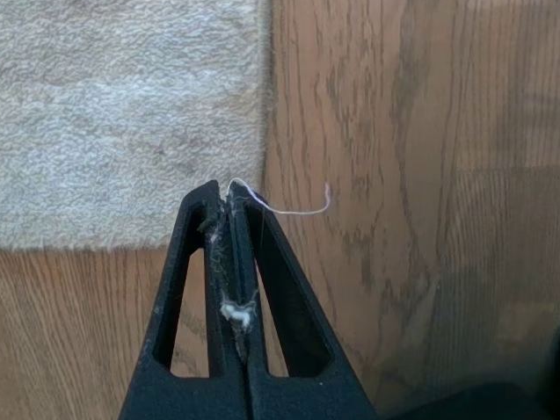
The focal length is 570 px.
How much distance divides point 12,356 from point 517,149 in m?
0.466

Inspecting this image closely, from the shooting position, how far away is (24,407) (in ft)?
1.723

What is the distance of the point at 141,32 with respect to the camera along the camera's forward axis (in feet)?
1.286

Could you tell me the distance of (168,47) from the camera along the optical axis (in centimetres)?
39.7

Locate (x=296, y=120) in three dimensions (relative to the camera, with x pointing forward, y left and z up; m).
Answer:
(0.446, -0.011, 0.067)

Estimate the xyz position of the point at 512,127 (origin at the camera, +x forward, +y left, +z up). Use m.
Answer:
(0.468, -0.170, 0.061)

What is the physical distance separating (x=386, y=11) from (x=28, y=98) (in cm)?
26.2

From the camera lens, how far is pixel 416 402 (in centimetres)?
57.1

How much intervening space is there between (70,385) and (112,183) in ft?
0.746

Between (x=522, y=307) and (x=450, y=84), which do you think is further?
(x=522, y=307)

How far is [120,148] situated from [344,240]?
0.199 metres

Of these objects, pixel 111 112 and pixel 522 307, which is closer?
pixel 111 112

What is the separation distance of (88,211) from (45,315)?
0.429 ft

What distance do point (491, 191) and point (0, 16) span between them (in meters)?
0.394

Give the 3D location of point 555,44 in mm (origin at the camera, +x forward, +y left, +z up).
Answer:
(445, -189, 115)

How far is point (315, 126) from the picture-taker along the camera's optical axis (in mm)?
449

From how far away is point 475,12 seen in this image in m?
0.430

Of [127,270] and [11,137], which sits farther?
[127,270]

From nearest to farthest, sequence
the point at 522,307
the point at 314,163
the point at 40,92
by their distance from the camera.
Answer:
the point at 40,92
the point at 314,163
the point at 522,307

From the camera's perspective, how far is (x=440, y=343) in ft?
1.792

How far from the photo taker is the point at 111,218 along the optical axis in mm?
426

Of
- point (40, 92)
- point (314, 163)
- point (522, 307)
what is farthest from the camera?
point (522, 307)

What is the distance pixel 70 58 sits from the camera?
392mm
